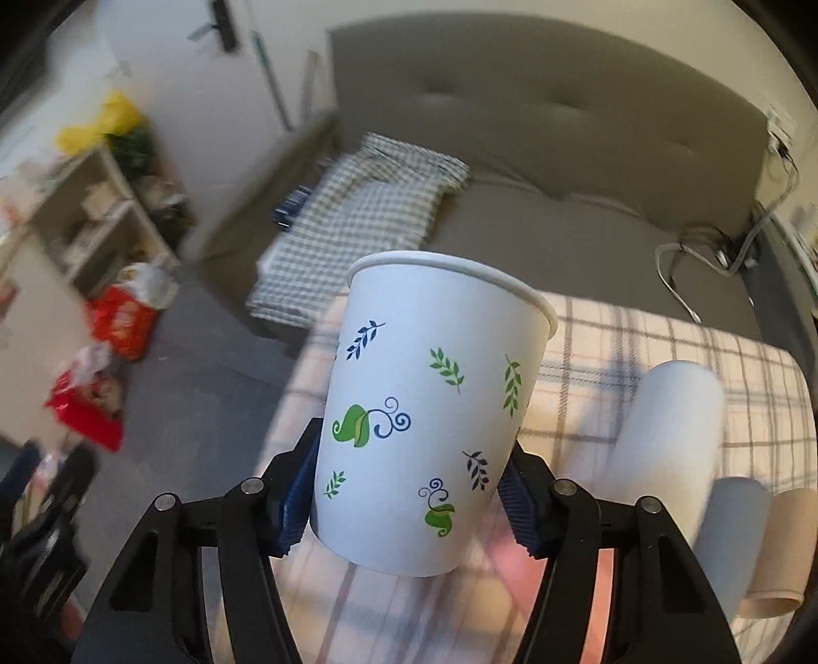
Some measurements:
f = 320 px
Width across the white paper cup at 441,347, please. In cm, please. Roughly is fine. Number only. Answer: 5
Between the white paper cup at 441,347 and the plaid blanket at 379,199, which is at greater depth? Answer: plaid blanket
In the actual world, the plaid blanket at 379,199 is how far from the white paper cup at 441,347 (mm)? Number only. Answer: 571
